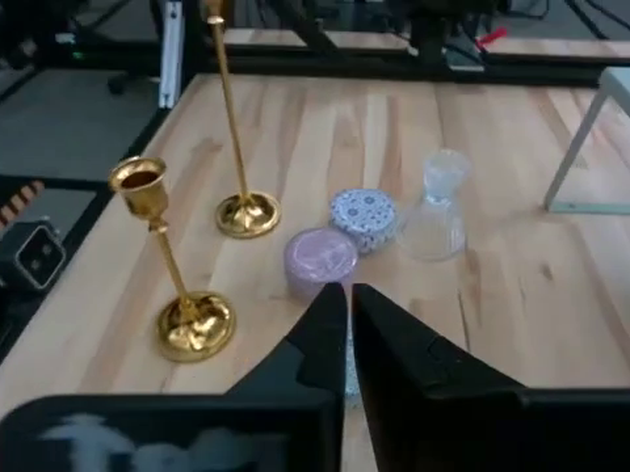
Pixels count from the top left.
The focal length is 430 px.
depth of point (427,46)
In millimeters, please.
621
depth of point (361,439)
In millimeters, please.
292
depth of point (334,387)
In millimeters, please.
60
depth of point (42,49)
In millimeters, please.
695
